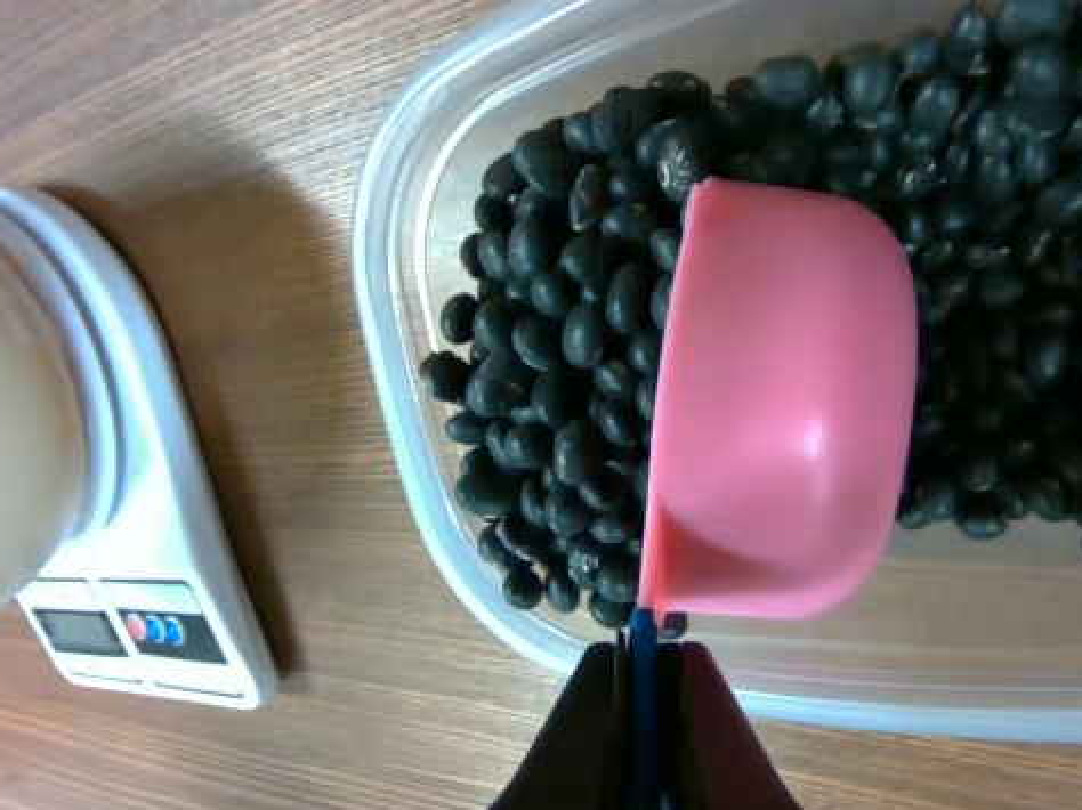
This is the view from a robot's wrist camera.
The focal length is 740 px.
longest side of the pink scoop located at (x=786, y=377) (mm) = 58
more distant of the pink scoop located at (x=786, y=377) / the scale located at (x=138, y=605) = scale
